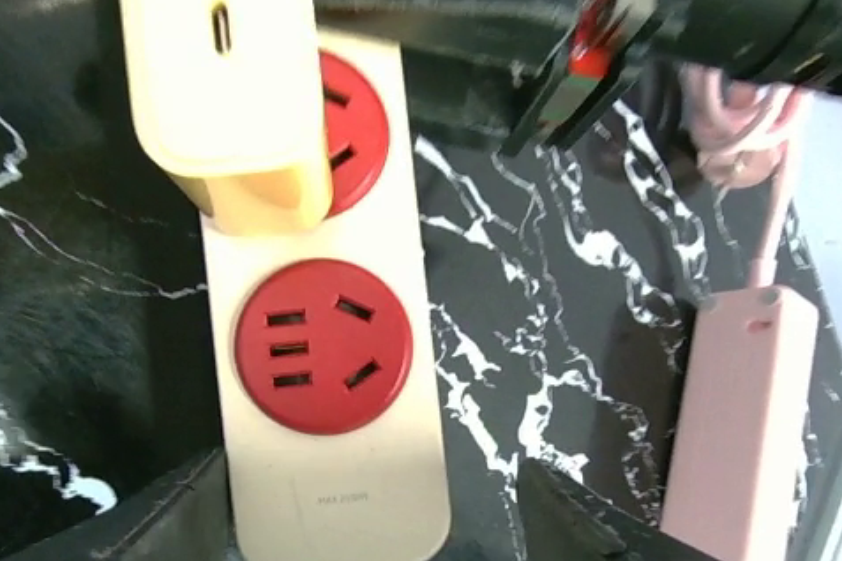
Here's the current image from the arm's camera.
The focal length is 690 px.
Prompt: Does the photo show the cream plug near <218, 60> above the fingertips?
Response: Yes.

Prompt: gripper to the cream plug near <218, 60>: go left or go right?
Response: It's left for the cream plug near <218, 60>.

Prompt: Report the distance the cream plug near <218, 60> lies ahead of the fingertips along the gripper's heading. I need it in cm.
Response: The cream plug near <218, 60> is 2.4 centimetres ahead.

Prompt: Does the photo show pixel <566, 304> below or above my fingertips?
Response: Pixel <566, 304> appears above the fingertips in the photo.

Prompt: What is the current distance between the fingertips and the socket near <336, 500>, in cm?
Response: I'd put it at 1.1 centimetres.

